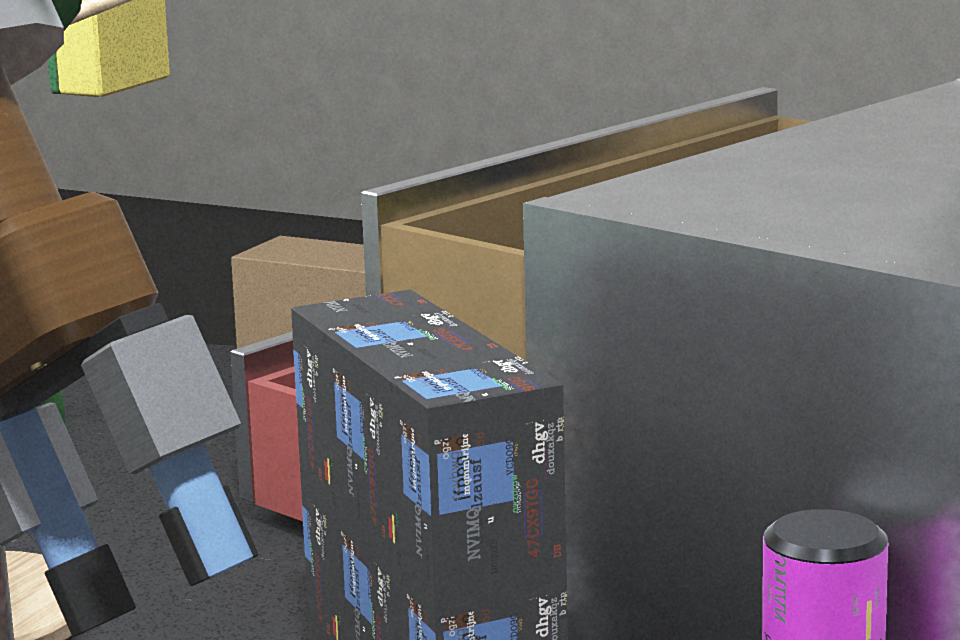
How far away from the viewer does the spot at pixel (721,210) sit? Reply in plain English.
The distance from the camera to the spot at pixel (721,210) is 1017 mm.

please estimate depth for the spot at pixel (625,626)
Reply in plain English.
The estimated depth of the spot at pixel (625,626) from the camera is 1058 mm.

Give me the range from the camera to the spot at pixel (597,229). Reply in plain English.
The distance from the camera to the spot at pixel (597,229) is 1010 mm.

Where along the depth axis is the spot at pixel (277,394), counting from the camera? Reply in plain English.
The distance between the lens and the spot at pixel (277,394) is 1248 mm.

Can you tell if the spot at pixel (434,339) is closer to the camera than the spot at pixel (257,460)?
yes

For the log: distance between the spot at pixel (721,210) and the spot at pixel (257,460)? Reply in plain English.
The direct distance between the spot at pixel (721,210) and the spot at pixel (257,460) works out to 382 mm.

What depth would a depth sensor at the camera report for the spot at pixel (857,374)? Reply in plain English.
The range from the camera to the spot at pixel (857,374) is 926 mm.

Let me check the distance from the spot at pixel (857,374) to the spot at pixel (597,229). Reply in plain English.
The spot at pixel (597,229) lies at a distance from the spot at pixel (857,374) of about 152 mm.

